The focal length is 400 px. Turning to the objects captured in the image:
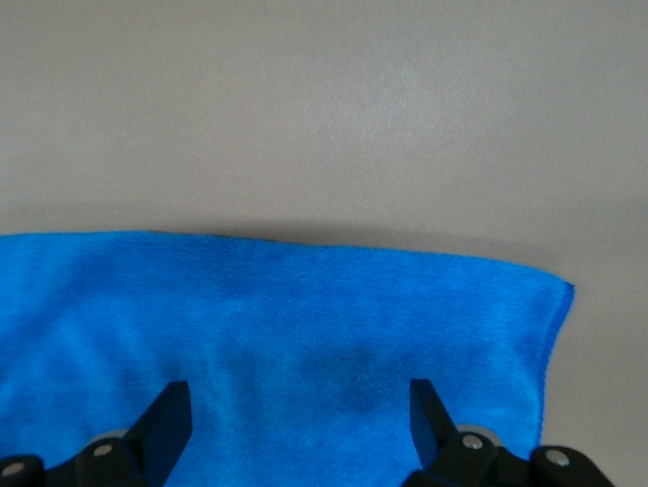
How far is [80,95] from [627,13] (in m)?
0.245

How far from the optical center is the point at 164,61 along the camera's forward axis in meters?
0.178

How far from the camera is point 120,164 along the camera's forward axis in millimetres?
186

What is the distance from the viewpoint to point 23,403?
20.6 cm

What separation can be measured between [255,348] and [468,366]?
0.350ft

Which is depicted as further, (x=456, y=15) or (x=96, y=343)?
(x=96, y=343)

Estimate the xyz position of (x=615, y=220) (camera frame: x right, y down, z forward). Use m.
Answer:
(0.139, -0.011, 0.186)

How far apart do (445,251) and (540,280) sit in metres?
0.046

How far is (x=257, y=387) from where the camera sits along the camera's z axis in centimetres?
20.3

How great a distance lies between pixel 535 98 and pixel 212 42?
147 millimetres

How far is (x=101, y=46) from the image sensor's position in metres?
0.177

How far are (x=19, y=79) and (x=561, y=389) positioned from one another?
0.301 metres

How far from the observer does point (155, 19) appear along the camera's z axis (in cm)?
17.5

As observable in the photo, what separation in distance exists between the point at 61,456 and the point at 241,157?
0.615 feet

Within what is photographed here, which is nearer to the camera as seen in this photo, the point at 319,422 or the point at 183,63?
the point at 183,63

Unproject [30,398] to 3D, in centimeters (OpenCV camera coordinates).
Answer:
(-15.3, 8.1, 20.6)

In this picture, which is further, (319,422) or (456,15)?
(319,422)

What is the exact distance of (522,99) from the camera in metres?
0.178

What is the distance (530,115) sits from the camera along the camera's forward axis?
0.588ft

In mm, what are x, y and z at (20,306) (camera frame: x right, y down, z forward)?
(-150, 31, 195)

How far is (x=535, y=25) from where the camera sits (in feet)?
0.567
